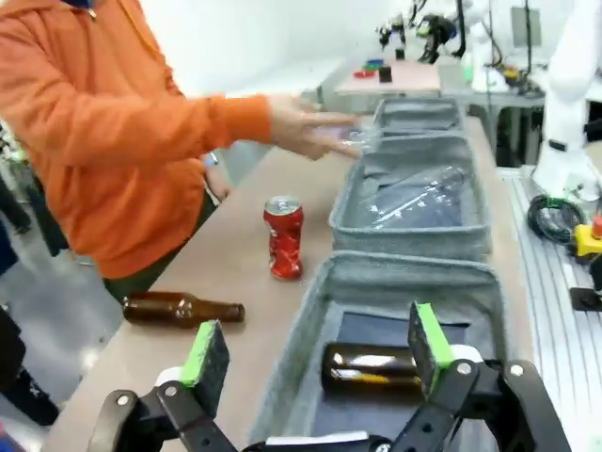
the spot at (69, 234) depth	0.59 m
estimated depth of the spot at (28, 66)	0.36 m
the spot at (140, 384) depth	0.40 m
